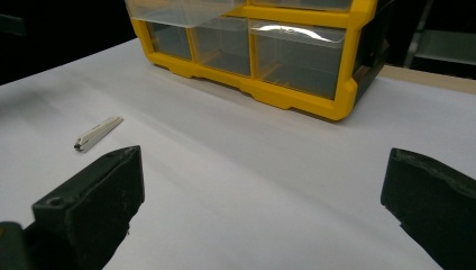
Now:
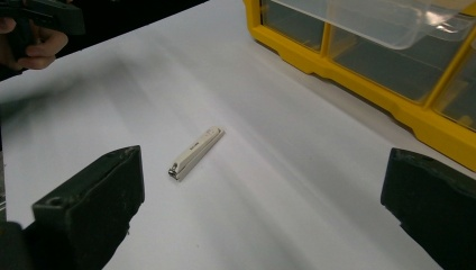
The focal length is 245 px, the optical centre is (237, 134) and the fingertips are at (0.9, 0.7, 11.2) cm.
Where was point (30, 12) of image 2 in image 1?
out of view
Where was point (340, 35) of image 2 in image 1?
[204, 49]
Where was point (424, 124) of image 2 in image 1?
[255, 88]
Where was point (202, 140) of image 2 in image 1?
[103, 123]
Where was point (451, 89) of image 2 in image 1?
[267, 67]
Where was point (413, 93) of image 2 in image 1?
[247, 72]
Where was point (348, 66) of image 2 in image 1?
[211, 66]
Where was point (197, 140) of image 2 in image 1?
[98, 123]
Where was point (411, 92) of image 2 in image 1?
[246, 72]
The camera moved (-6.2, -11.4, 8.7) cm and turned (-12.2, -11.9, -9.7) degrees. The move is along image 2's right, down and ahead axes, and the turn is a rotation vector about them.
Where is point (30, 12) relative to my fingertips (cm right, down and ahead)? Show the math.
In image 1: out of view, so can't triangulate
Depth by eye ≈ 21.2 cm
Right of the camera = (x − centre x) × depth / focal length = (30 − 237) × 21.2 / 245 = -17.9 cm
Down from the camera = (y − centre y) × depth / focal length = (12 − 134) × 21.2 / 245 = -10.6 cm
From the fingertips = (right, down, depth) − fingertips = (-17.9, -10.6, 21.2) − (0.9, 0.7, 11.2) = (-18.8, -11.3, 10.0) cm
Would the fingertips close on that exact spot? no
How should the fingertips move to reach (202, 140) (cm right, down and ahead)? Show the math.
In image 1: (103, 123)
Lens distortion: small
With the camera's turn undone = (103, 123) rotated by (12.2, 11.9, 9.7) degrees = (167, 55)
Shift in y = 55 − 140 = -85 px
Pixels from centre = 55 − 134 = -79 px
Depth = (focal length × move down − pixels from centre × move ahead) / shift = (245 × (-11.4) − (-79) × 8.7) / (-85) = (-2793 − (-687.3)) / (-85) = -2105.7 / (-85) = 24.8 cm
Right of the camera = (x − centre x) × depth / focal length = (202 − 237) × 24.8 / 245 = -3.5 cm
Down from the camera = (y − centre y) × depth / focal length = (140 − 134) × 24.8 / 245 = 0.6 cm
From the fingertips = (right, down, depth) − fingertips = (-3.5, 0.6, 24.8) − (0.9, 0.7, 11.2) = (-4.4, -0.1, 13.6) cm
Would the fingertips close on that exact spot? no
